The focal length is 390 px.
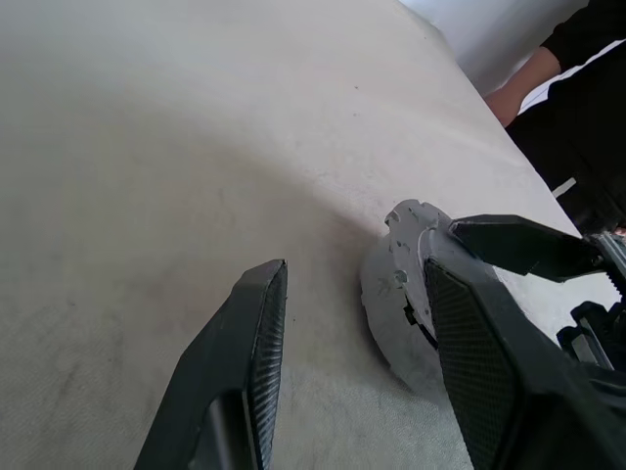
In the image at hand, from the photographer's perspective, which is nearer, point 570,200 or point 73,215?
point 73,215

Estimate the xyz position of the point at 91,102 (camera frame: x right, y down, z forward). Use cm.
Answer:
(-8.8, -5.4, 15.1)

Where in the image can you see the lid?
[396, 295]

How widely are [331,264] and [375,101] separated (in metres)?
0.208

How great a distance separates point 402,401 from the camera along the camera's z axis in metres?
0.168

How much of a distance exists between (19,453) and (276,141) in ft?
0.566

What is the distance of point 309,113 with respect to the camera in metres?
0.258

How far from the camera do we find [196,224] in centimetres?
15.0

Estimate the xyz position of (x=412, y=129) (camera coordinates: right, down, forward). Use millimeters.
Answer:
(92, -101, 357)

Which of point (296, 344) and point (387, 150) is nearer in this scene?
point (296, 344)

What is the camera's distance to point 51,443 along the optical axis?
8.8 cm

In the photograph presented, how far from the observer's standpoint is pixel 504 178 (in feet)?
1.519

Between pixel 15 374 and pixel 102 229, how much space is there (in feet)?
0.162

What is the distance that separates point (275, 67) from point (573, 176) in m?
0.777

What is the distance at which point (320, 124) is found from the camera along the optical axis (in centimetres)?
25.8

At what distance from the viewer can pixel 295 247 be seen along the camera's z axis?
0.586 ft

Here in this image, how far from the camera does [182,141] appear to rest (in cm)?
17.1

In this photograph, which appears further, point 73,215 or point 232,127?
point 232,127
